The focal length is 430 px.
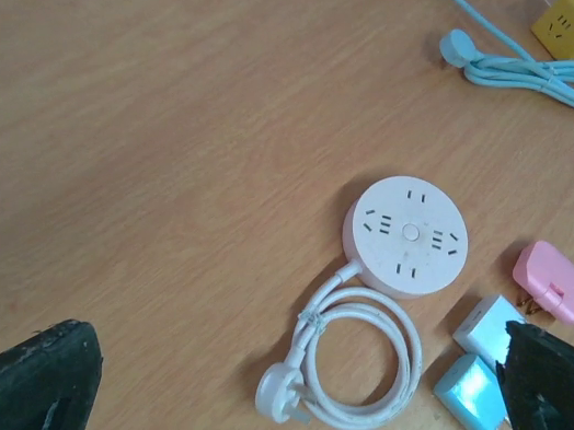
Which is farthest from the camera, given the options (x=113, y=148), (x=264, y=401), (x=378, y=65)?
(x=378, y=65)

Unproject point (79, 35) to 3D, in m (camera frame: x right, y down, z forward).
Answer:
(-0.193, -0.167, 0.393)

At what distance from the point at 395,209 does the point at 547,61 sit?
29.8cm

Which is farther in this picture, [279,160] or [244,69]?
[244,69]

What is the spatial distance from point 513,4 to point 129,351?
556 millimetres

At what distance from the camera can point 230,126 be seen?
38.6 cm

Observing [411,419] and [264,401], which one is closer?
[264,401]

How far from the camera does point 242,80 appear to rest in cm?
40.4

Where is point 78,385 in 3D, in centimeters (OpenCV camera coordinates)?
(-4.1, 3.4, 8.7)

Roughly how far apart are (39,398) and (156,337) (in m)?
0.257

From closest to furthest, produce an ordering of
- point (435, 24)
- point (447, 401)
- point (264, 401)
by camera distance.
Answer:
point (264, 401) → point (447, 401) → point (435, 24)

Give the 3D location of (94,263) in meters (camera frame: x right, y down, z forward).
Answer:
(-0.146, 0.036, 0.330)

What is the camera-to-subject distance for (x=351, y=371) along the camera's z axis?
33.4 centimetres

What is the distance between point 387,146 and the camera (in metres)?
0.405

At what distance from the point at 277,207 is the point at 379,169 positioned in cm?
10.4

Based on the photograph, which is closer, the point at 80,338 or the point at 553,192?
the point at 80,338

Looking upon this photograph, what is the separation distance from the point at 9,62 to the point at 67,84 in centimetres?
5.4

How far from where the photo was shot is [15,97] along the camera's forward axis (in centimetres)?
36.3

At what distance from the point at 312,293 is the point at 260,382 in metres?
0.083

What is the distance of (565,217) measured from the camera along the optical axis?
0.411 metres

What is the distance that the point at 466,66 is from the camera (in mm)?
434

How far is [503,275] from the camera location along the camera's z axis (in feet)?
1.248

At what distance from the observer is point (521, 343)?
0.287 feet
